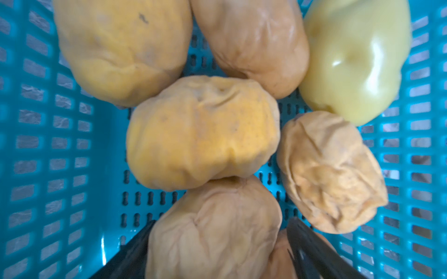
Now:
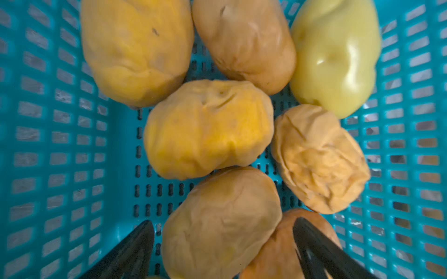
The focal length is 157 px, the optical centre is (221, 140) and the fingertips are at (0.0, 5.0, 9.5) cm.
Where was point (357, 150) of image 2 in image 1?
[377, 171]
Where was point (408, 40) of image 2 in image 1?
[441, 40]
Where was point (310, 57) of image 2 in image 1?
[325, 56]
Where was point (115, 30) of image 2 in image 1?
[92, 13]
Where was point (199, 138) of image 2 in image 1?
[192, 142]
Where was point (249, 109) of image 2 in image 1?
[254, 110]
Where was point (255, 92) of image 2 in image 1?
[262, 92]
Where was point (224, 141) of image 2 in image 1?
[222, 147]
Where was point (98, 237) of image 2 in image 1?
[79, 251]
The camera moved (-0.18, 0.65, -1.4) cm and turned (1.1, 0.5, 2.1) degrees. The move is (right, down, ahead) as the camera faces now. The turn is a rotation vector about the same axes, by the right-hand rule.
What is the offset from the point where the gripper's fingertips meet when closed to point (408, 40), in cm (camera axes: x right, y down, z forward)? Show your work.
Match in image 1: (441, 40)
Lens distortion: small
Without the rotation = (441, 40) rotated by (-1.1, -0.5, -2.1) degrees = (431, 38)
Parallax in x = 431 - 408 = 23 px
Pixels from centre = 431 - 221 = 210 px
Depth = (focal length * move right - pixels from centre * move ahead) / parallax = (157 * (-0.18) - 210 * (-1.4)) / 23 = (-28.26 - (-294)) / 23 = 265.74 / 23 = 11.6 cm
Right of the camera ~ 13.8 cm
Down from the camera ~ -7.0 cm
Offset = (right, down, depth) - fingertips = (13.8, -7.0, 11.6) - (0.0, 5.0, 9.5) = (13.8, -12.0, 2.1) cm
If I closed now, would that point be between the fingertips? no
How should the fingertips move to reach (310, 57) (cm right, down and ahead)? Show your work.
Match in image 1: (325, 56)
Lens distortion: small
Without the rotation = (325, 56) rotated by (-1.1, -0.5, -2.1) degrees = (319, 57)
Parallax in x = 319 - 310 = 9 px, too small to triangulate
Estimated depth ~ 11.5 cm
Right of the camera ~ 6.5 cm
Down from the camera ~ -5.8 cm
Offset = (right, down, depth) - fingertips = (6.5, -5.8, 11.5) - (0.0, 5.0, 9.5) = (6.5, -10.8, 2.0) cm
If I closed now, would that point be between the fingertips? no
